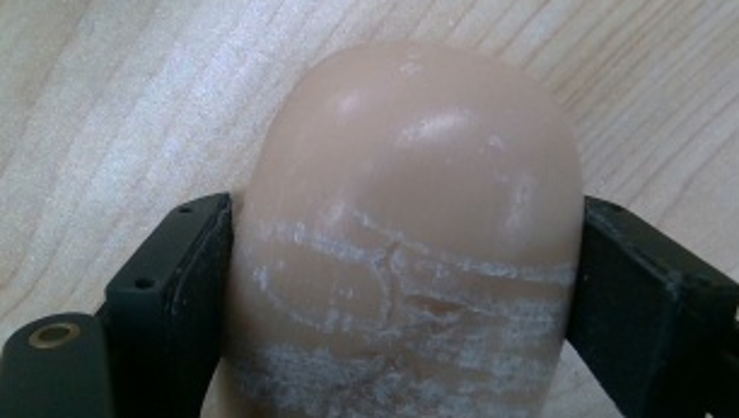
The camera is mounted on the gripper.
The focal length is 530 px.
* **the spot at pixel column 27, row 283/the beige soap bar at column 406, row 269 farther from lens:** The spot at pixel column 27, row 283.
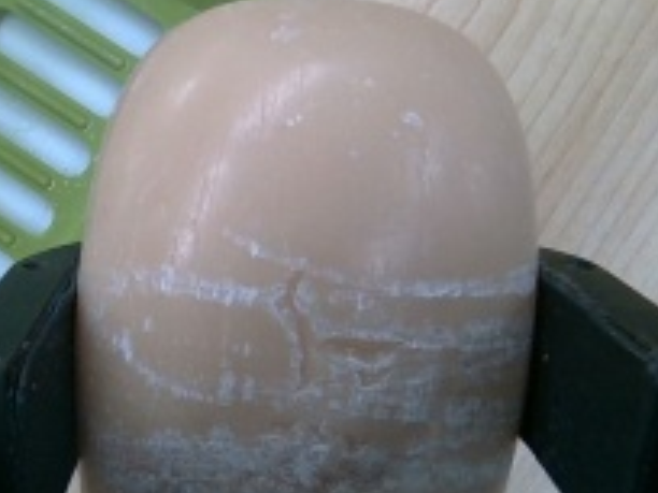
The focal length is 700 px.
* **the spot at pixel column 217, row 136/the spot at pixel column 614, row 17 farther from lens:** The spot at pixel column 614, row 17.
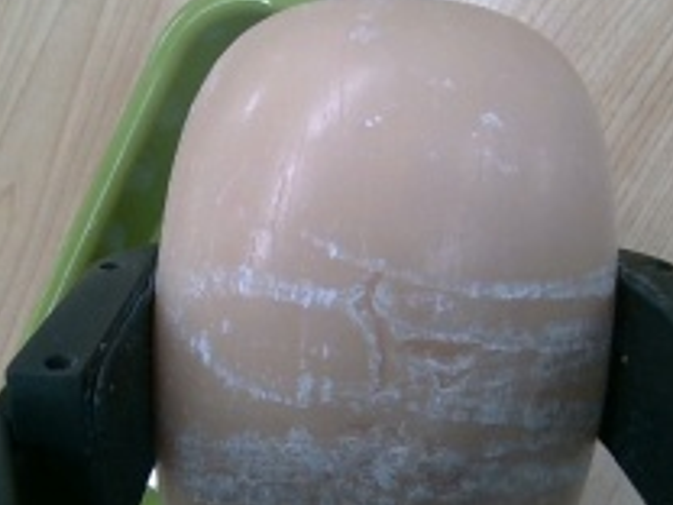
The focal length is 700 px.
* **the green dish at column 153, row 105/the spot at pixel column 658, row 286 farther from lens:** The green dish at column 153, row 105.
